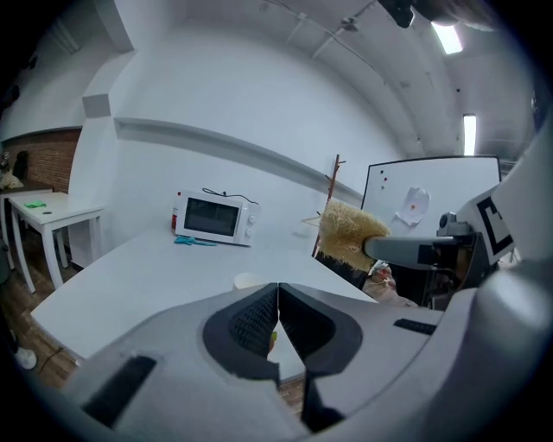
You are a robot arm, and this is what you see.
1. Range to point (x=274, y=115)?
About 0.966m from the camera.
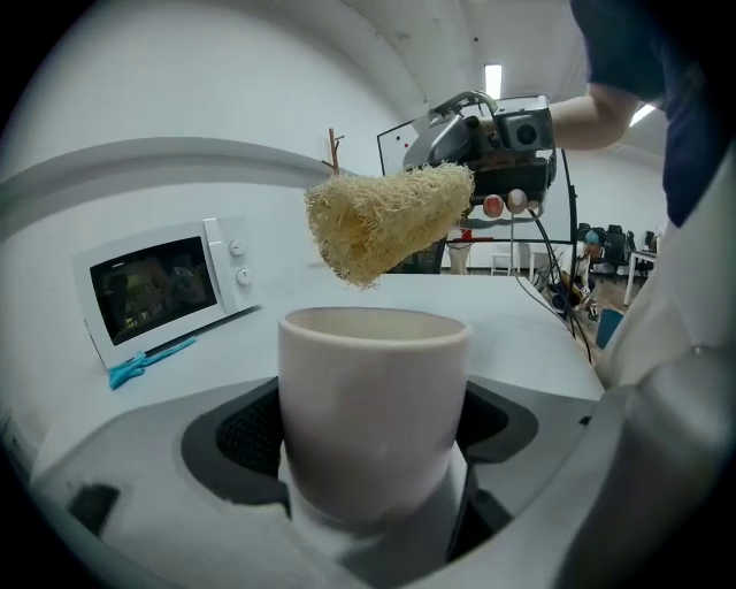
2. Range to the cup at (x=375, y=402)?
About 0.060m from the camera.
